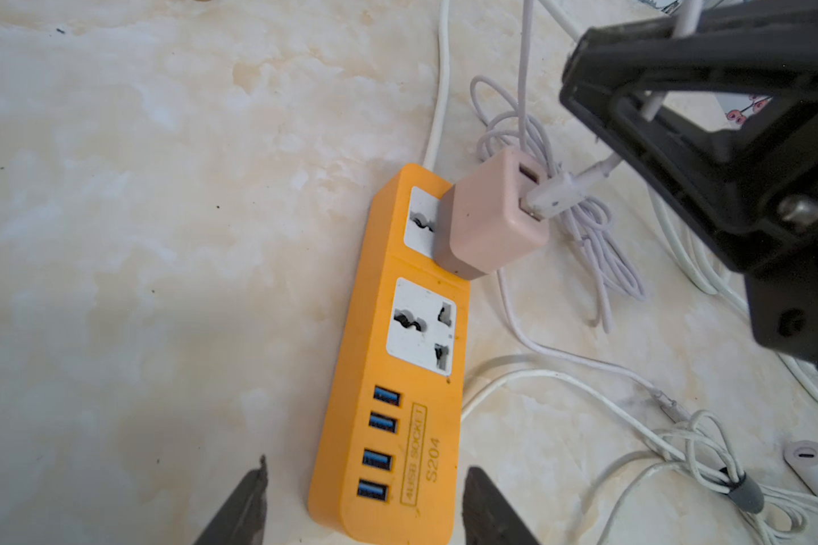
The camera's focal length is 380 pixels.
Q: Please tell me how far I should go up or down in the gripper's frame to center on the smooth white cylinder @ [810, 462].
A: You'd move 16.1 centimeters down.
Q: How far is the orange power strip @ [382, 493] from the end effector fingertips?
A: 4.7 centimeters from the fingertips.
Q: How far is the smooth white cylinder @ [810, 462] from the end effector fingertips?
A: 39.6 centimeters from the fingertips.
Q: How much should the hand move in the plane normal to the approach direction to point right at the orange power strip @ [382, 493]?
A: Go 0.5 centimeters right and 3.8 centimeters down.
